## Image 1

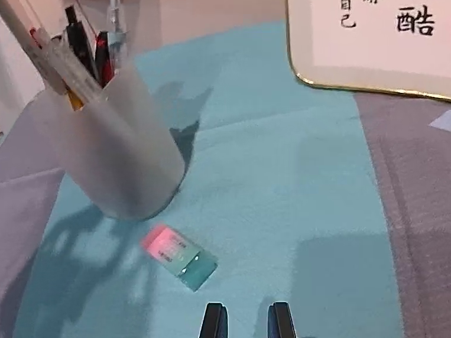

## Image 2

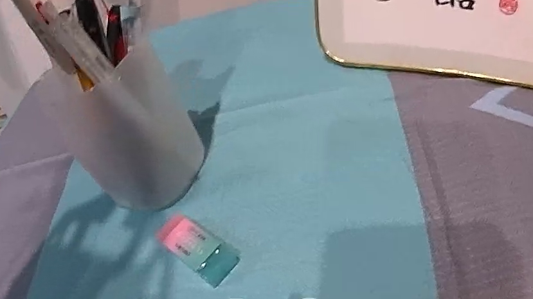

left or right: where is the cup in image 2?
Left
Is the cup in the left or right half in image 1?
Left
